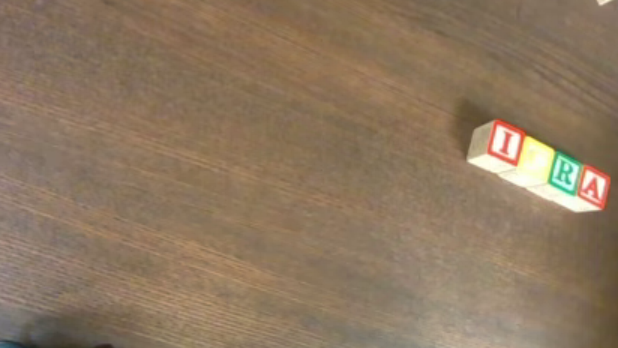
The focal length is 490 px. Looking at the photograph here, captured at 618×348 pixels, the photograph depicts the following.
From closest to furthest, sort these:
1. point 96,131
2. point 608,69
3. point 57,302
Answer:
point 57,302 < point 96,131 < point 608,69

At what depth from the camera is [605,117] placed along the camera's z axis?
1.410 ft

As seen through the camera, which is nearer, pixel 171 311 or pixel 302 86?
pixel 171 311

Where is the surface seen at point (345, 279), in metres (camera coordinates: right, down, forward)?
(0.027, 0.077, 0.351)

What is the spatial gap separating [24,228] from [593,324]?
17.20 inches

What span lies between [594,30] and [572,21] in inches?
1.08

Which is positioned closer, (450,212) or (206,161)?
(206,161)

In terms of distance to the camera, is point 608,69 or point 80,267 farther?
point 608,69

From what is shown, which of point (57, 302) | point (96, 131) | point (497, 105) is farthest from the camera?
point (497, 105)

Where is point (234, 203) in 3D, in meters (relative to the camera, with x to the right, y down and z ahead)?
(-0.050, 0.020, 0.342)

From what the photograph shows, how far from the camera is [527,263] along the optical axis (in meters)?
0.387

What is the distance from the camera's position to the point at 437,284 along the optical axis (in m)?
0.367

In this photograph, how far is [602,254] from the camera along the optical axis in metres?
0.406

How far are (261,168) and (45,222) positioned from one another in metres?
0.135

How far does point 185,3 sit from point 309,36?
0.291 feet

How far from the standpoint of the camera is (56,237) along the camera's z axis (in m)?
0.316

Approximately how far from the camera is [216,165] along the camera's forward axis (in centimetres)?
34.4

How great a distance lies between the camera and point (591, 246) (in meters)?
0.404

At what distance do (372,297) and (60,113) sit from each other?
24.0 cm

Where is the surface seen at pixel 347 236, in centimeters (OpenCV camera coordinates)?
(2.9, 4.6, 35.6)

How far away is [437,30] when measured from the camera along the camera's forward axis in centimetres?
40.1

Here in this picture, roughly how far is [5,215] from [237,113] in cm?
15.2

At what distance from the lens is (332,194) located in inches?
14.12
